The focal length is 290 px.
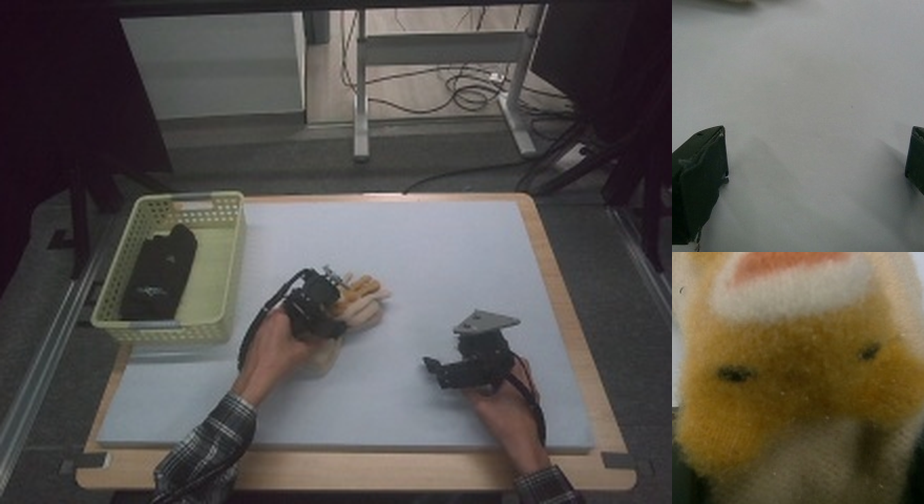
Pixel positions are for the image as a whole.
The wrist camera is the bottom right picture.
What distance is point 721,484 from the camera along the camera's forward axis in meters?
0.06

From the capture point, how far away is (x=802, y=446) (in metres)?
0.06

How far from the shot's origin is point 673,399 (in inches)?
4.68

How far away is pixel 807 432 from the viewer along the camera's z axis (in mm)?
61

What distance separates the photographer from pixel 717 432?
2.20 inches

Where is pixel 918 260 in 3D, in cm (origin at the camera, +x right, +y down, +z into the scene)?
(5.8, -5.7, 14.6)

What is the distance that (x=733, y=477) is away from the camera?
0.06 m

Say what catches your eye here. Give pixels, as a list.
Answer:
- glove (801, 386)

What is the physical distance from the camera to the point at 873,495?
67mm

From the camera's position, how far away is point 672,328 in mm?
126

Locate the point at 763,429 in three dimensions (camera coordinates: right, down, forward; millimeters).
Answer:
(-7, 11, 58)
